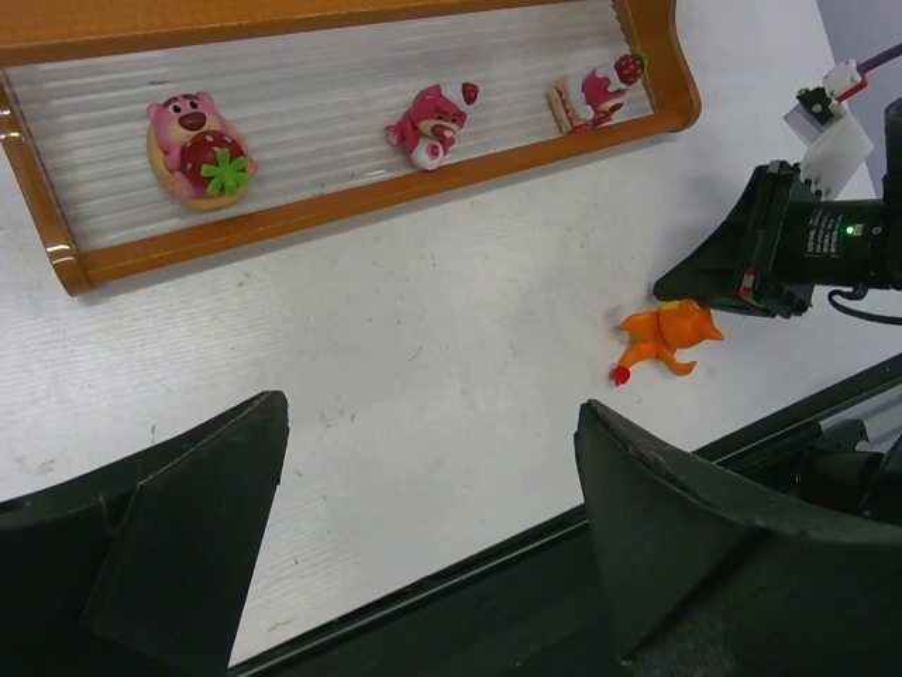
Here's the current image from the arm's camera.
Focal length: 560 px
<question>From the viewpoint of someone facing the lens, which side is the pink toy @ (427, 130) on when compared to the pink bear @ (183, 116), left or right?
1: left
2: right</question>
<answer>1</answer>
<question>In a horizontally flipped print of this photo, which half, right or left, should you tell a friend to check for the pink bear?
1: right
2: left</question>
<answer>1</answer>
